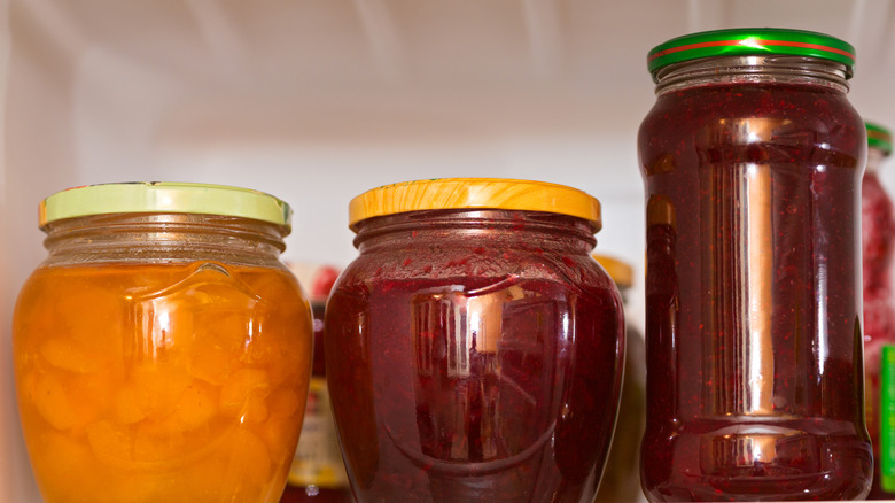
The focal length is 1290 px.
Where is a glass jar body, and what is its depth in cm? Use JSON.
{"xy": [755, 285], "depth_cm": 41.0}
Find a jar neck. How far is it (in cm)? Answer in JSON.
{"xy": [162, 239], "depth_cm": 43.7}
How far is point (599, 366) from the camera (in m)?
0.427
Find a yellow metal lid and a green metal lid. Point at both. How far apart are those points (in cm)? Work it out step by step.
Yellow metal lid: at (474, 199), depth ≈ 42.2 cm
Green metal lid: at (165, 202), depth ≈ 42.9 cm
Gap in the image plane ≈ 10.2 cm
Depth gap = 42.9 - 42.2 = 0.7 cm
Straight-line distance = √(gap in the image plane² + depth gap²) = √(10.2² + 0.7²) = 10.2 cm
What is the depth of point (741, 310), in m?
0.410
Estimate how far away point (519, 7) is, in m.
0.500
